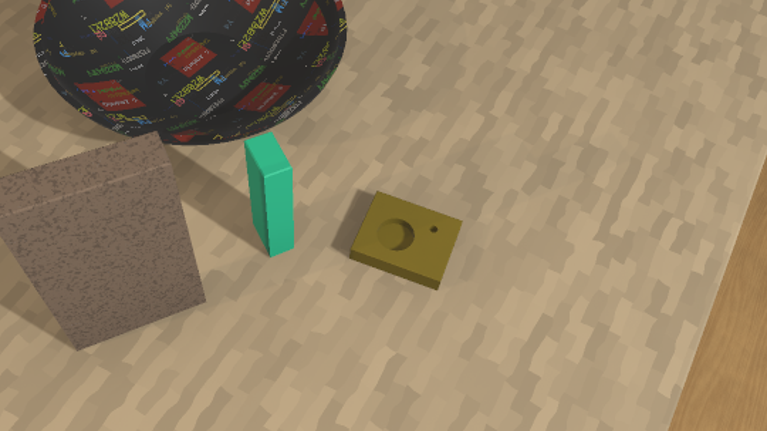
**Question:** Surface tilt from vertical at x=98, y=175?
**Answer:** 89°

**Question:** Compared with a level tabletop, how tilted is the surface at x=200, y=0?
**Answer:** 33°

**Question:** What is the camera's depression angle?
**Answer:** 57°

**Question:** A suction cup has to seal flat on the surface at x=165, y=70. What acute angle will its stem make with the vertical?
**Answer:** 0°

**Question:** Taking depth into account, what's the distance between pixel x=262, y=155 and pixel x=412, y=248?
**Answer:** 4.7 in

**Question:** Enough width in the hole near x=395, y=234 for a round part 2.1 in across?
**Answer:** No

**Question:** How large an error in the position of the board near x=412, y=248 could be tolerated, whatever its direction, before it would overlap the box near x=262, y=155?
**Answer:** 1.4 in

